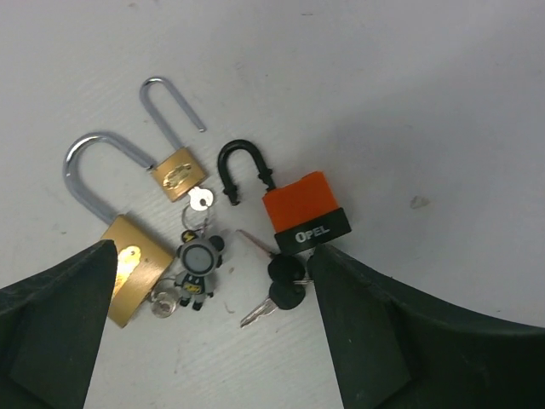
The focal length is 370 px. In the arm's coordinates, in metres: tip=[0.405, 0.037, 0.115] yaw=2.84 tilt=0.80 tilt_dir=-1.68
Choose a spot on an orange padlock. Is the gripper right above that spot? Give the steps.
Orange padlock: pixel (306, 214)
Where the gripper would land: (245, 215)
Offset right in the picture ≈ 0.041 m
Offset up in the picture ≈ 0.004 m
Picture right, in the arm's axes = (cos(yaw), sin(yaw)) = (cos(2.84), sin(2.84)) = (-0.955, 0.297)
Picture up, in the arm's axes = (-sin(yaw), cos(yaw)) = (-0.297, -0.955)
Move = offset right · picture right + offset up · picture up = 0.041 · (-0.955, 0.297) + 0.004 · (-0.297, -0.955) = (-0.040, 0.008) m
Goal = tip + move = (0.405, 0.037) + (-0.040, 0.008) = (0.365, 0.045) m
Length of the move = √((-0.040)² + 0.008²) = 0.041 m
Lined up (within 0.02 m)? 0.041 ≥ 0.02, so no
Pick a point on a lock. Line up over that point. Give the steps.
Lock: pixel (138, 260)
Where the gripper would land: (245, 215)
Offset right in the picture ≈ -0.073 m
Offset up in the picture ≈ -0.032 m
Picture right, in the arm's axes = (cos(yaw), sin(yaw)) = (cos(2.84), sin(2.84)) = (-0.955, 0.297)
Picture up, in the arm's axes = (-sin(yaw), cos(yaw)) = (-0.297, -0.955)
Move = offset right · picture right + offset up · picture up = -0.073 · (-0.955, 0.297) + (-0.032) · (-0.297, -0.955) = (0.079, 0.009) m
Goal = tip + move = (0.405, 0.037) + (0.079, 0.009) = (0.484, 0.046) m
Length of the move = √(0.079² + 0.009²) = 0.080 m
Already lined up (within 0.02 m)? 0.080 ≥ 0.02, so no
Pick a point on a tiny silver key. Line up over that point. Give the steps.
Tiny silver key: pixel (201, 198)
Where the gripper would land: (245, 215)
Offset right in the picture ≈ -0.031 m
Offset up in the picture ≈ 0.011 m
Picture right, in the arm's axes = (cos(yaw), sin(yaw)) = (cos(2.84), sin(2.84)) = (-0.955, 0.297)
Picture up, in the arm's axes = (-sin(yaw), cos(yaw)) = (-0.297, -0.955)
Move = offset right · picture right + offset up · picture up = -0.031 · (-0.955, 0.297) + 0.011 · (-0.297, -0.955) = (0.026, -0.020) m
Goal = tip + move = (0.405, 0.037) + (0.026, -0.020) = (0.431, 0.017) m
Length of the move = √(0.026² + (-0.020)²) = 0.033 m
Already lined up (within 0.02 m)? 0.033 ≥ 0.02, so no
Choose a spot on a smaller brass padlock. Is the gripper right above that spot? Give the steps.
Smaller brass padlock: pixel (176, 173)
Where the gripper would land: (245, 215)
Offset right in the picture ≈ -0.047 m
Offset up in the picture ≈ 0.028 m
Picture right, in the arm's axes = (cos(yaw), sin(yaw)) = (cos(2.84), sin(2.84)) = (-0.955, 0.297)
Picture up, in the arm's axes = (-sin(yaw), cos(yaw)) = (-0.297, -0.955)
Move = offset right · picture right + offset up · picture up = -0.047 · (-0.955, 0.297) + 0.028 · (-0.297, -0.955) = (0.037, -0.041) m
Goal = tip + move = (0.405, 0.037) + (0.037, -0.041) = (0.442, -0.004) m
Length of the move = √(0.037² + (-0.041)²) = 0.055 m
Lined up (within 0.02 m)? 0.055 ≥ 0.02, so no
